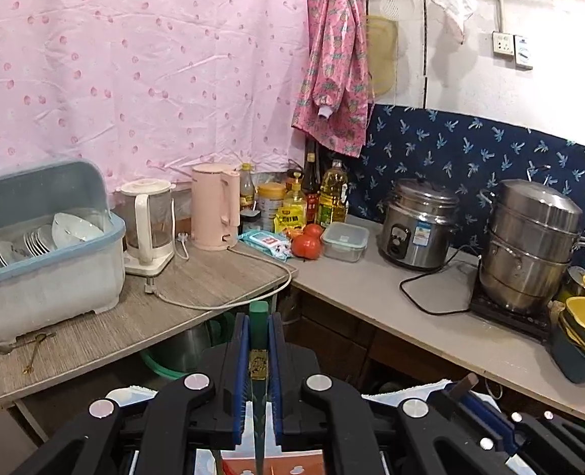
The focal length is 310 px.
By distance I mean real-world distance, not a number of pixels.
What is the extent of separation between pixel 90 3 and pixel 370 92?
1038 mm

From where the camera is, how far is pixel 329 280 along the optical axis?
88.3 cm

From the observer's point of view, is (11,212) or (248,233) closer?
(11,212)

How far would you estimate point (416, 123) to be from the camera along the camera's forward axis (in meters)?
1.083

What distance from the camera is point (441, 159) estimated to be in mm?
1064

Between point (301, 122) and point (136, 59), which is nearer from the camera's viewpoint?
point (136, 59)

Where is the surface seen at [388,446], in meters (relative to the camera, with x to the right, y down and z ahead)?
(0.028, 0.056, 0.068)

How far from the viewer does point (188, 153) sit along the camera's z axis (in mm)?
911

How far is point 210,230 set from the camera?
0.902m

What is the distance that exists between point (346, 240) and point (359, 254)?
0.060 m

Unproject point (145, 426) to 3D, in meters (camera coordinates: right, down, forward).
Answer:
(-0.034, 0.045, 0.058)

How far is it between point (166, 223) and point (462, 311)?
2.780ft

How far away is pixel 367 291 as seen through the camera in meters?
0.841

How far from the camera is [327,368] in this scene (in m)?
1.039

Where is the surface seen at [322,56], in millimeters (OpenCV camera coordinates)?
(129, -689, 1045)

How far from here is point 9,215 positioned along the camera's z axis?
500 millimetres

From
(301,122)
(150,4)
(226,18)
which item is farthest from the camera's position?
(301,122)

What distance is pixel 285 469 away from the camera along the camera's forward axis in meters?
0.287

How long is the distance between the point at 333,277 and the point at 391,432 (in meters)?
0.840

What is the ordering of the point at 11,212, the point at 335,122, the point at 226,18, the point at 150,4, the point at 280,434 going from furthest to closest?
the point at 335,122 > the point at 226,18 > the point at 150,4 > the point at 11,212 > the point at 280,434

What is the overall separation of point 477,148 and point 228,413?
1181 mm

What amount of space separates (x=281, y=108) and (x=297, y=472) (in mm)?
1195

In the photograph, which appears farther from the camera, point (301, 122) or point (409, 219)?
point (301, 122)
